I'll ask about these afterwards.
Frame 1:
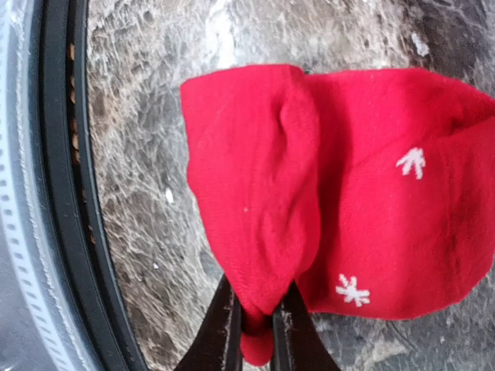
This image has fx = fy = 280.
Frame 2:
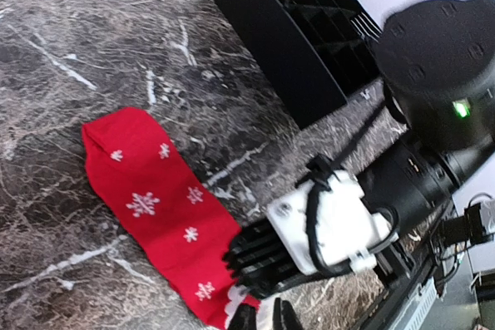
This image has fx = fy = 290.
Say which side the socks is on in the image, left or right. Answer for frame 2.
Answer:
Left.
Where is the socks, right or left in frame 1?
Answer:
Right.
